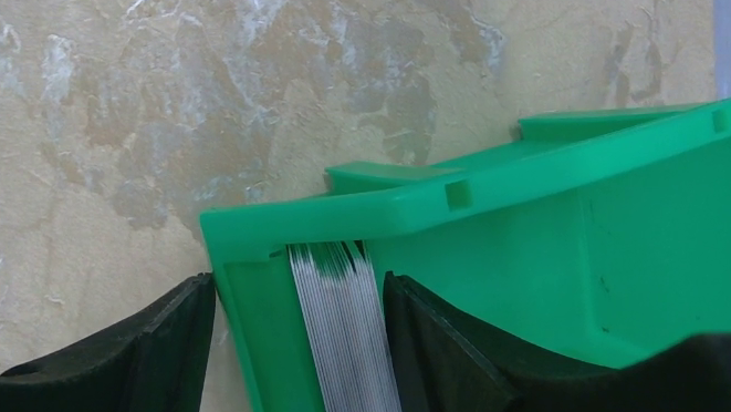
[request] Lateral offset, tool tip to the credit cards at (346, 348)? In cm, please.
[reply] right 1.3
[request] Forward distance along the approach axis, fingertips to the green bin at (603, 237)? In cm, please.
[reply] 5.3
[request] Tell me whether the green bin at (603, 237) sits left of the fingers.
[reply] no
